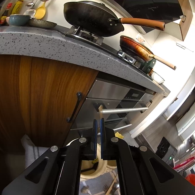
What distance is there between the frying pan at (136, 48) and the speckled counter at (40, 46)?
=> roughly 59.5 cm
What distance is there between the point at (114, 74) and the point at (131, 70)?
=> roughly 6.9 cm
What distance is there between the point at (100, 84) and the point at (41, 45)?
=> roughly 22.0 cm
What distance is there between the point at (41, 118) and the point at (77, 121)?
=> roughly 16.9 cm
